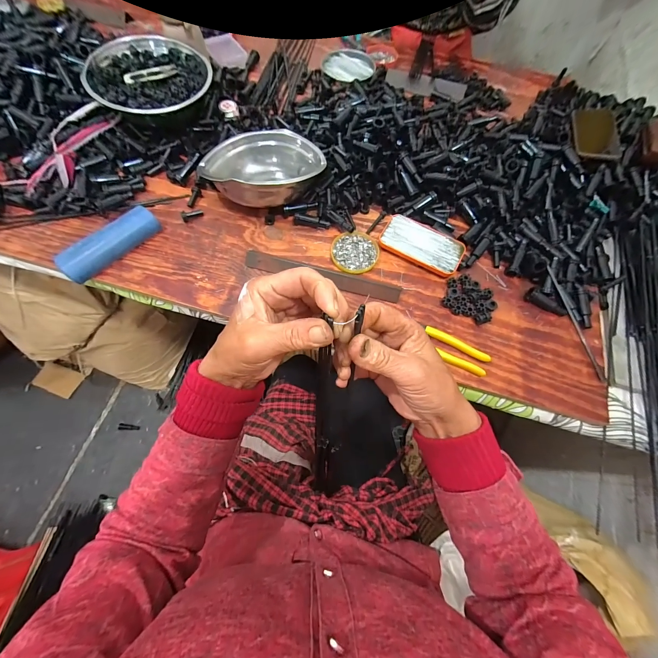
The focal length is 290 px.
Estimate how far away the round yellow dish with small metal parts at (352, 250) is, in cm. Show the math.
Edge pixels: (330, 252), (379, 252)
Actual span ≈ 8.8 cm
Span in the image = 379 − 330 = 49 px
Distance = focal length × actual span / span in the image = 290 × 8.8 / 49 = 52.1 cm
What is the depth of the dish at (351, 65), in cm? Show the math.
Edge pixels: (321, 66), (376, 66)
Actual span ≈ 13.9 cm
Span in the image = 376 − 321 = 55 px
Distance = focal length × actual span / span in the image = 290 × 13.9 / 55 = 73.3 cm
